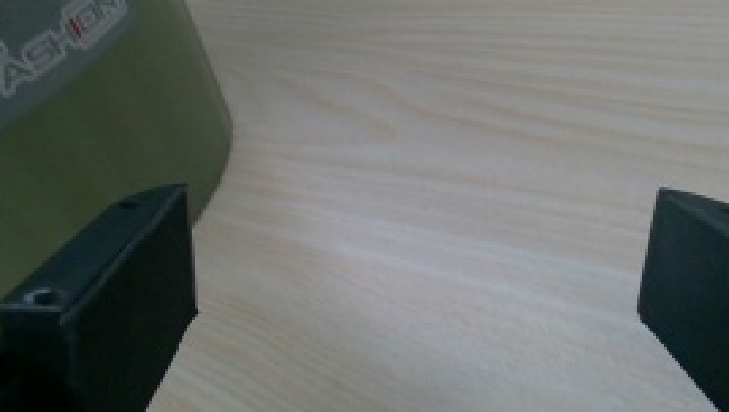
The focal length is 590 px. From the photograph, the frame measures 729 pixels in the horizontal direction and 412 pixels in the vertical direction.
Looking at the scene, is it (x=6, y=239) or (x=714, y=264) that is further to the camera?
(x=6, y=239)

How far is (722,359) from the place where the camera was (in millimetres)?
81

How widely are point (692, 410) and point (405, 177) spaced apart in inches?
3.88

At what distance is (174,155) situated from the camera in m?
0.18

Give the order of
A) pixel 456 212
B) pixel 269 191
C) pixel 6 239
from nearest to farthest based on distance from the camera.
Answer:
pixel 6 239 < pixel 456 212 < pixel 269 191

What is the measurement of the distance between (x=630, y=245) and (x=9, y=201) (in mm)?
156

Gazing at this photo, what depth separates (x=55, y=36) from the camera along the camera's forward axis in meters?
0.14

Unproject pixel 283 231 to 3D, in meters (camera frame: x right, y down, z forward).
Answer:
(-0.025, 0.008, 0.185)

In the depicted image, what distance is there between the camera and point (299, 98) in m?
0.23

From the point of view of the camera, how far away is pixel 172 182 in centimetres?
18.6

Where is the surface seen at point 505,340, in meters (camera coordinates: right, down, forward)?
(0.033, 0.032, 0.142)

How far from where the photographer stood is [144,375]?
8.0 centimetres

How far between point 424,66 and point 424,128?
3.7 centimetres

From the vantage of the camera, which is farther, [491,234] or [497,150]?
[497,150]

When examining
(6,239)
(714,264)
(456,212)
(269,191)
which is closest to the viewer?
(714,264)

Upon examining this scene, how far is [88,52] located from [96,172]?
3.2cm

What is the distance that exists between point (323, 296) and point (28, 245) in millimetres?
77

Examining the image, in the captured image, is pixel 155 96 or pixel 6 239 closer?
pixel 6 239

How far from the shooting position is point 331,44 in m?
0.25

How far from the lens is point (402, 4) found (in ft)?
0.86

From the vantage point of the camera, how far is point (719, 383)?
0.08 meters

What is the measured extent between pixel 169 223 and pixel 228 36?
0.722ft

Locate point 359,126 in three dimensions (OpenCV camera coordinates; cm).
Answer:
(-0.2, -2.9, 21.1)
